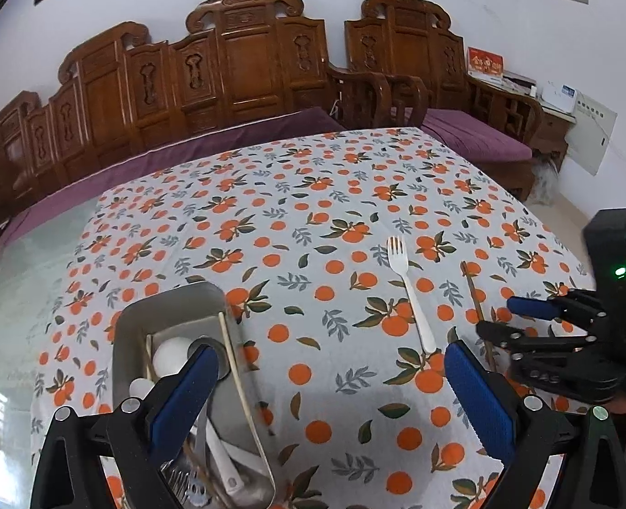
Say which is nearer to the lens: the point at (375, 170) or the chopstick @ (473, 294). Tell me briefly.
The chopstick @ (473, 294), by the look of it.
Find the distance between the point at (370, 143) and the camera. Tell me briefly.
Maybe 602mm.
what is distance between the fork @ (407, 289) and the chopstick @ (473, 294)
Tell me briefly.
Approximately 83mm.
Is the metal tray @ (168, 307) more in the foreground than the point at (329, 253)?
yes
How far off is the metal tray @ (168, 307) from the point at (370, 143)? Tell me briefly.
They're about 540mm apart.
